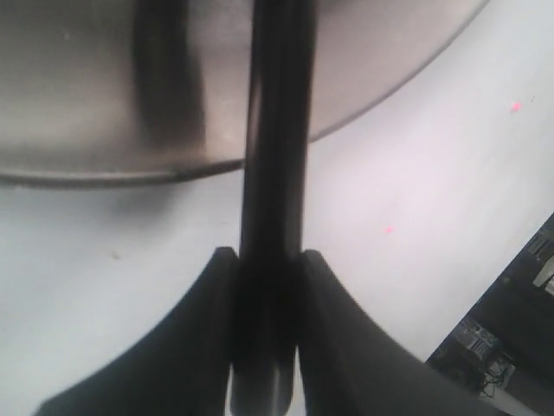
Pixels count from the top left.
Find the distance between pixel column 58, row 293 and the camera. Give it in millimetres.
107 mm
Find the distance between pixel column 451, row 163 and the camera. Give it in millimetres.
206 mm
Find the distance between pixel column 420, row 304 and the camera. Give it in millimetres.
271 mm
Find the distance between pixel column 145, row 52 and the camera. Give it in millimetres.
90 mm
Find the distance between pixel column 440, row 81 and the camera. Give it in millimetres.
169 mm
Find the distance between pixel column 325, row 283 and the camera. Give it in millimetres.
98 mm
